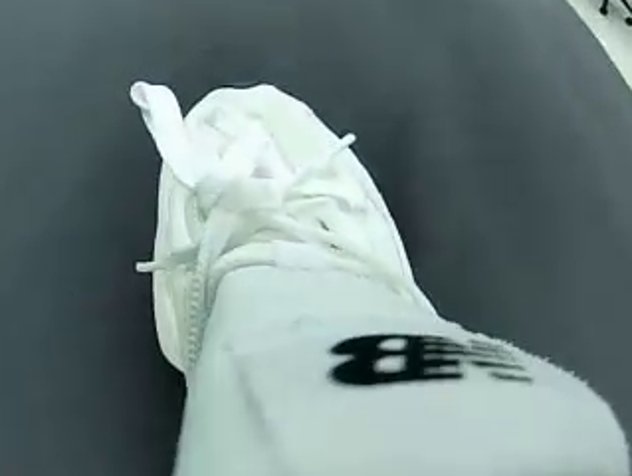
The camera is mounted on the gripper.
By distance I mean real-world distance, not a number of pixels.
From the spot at <480, 322> to the spot at <143, 44> it is 267 mm.
Judging by eye, the spot at <480, 322> is 204 mm from the camera.
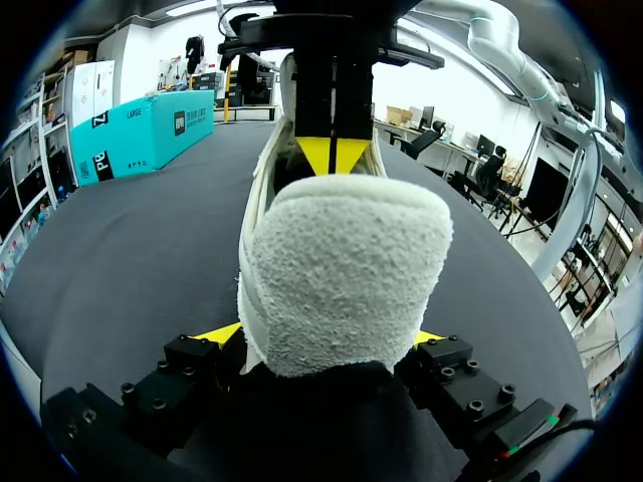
From the spot at <456, 152> to the spot at <424, 165> it is 754 mm.
Judging by eye, the spot at <205, 307> is 132 mm from the camera.
